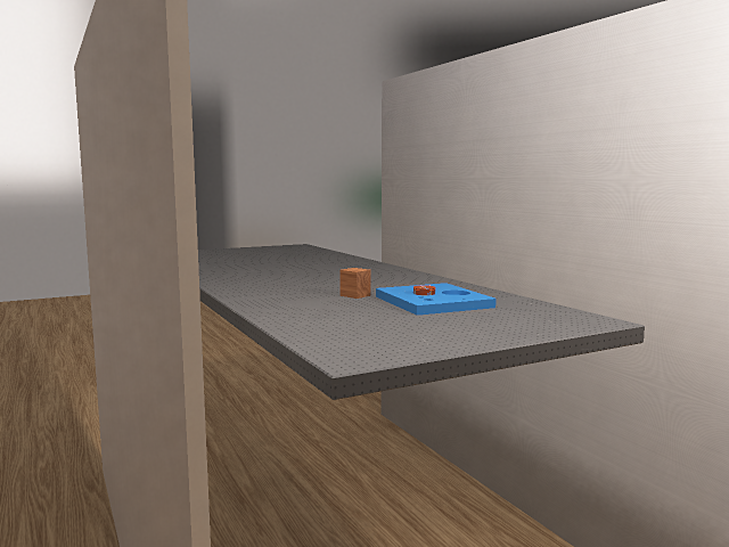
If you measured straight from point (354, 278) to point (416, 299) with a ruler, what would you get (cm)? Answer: 15.0
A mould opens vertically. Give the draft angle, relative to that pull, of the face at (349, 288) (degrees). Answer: 0
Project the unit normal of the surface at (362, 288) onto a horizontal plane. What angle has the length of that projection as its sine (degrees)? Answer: 90
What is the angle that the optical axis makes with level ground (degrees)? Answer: 9
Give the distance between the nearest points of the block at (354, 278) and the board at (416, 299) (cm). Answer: 1.5
